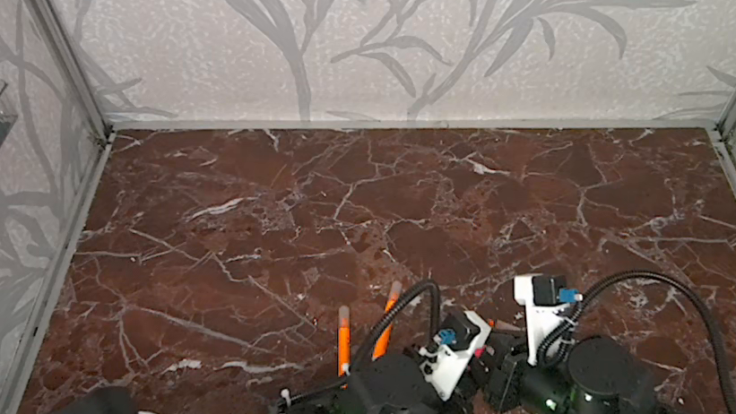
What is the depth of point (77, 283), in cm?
102.3
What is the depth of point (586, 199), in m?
1.131
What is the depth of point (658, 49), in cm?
116.4
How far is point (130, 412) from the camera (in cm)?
47.8
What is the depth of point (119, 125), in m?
1.258
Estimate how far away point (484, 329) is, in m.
0.692
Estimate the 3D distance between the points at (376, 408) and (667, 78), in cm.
89.6
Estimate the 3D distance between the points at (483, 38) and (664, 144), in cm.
39.4
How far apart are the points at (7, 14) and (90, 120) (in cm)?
27.3
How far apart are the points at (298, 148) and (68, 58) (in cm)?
41.4
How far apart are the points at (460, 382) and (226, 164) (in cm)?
65.9
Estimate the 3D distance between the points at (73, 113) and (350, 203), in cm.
53.8
